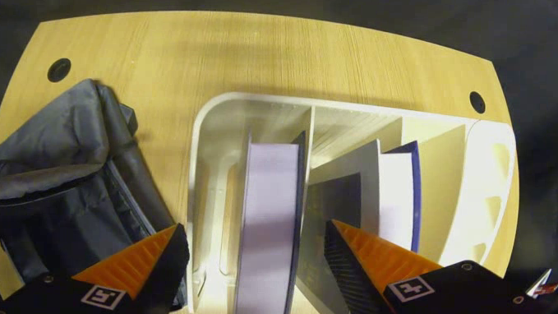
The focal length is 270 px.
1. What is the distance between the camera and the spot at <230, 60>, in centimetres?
38.7 centimetres
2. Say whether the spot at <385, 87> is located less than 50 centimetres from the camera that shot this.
yes
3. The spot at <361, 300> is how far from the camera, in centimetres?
9.0 centimetres
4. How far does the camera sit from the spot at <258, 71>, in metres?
0.391 metres
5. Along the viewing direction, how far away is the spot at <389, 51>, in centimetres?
43.1 centimetres
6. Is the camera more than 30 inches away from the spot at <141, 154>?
no
